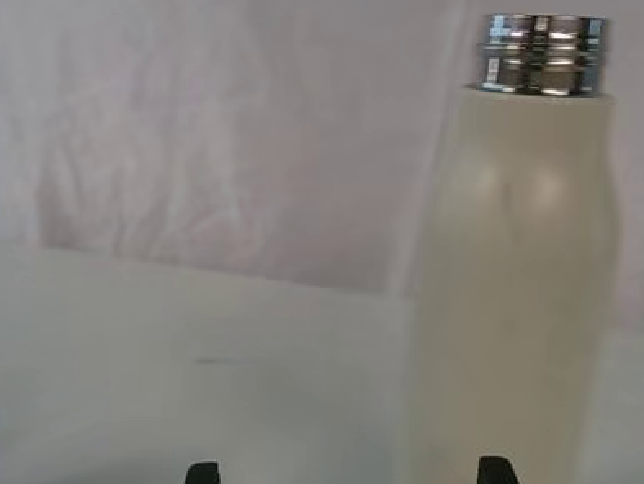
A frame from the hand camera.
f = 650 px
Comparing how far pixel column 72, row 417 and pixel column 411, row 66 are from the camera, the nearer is pixel column 72, row 417.
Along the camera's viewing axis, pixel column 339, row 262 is 643 mm out.
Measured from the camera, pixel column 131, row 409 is 389 mm away.
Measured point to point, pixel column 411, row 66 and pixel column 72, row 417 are 392 mm apart.
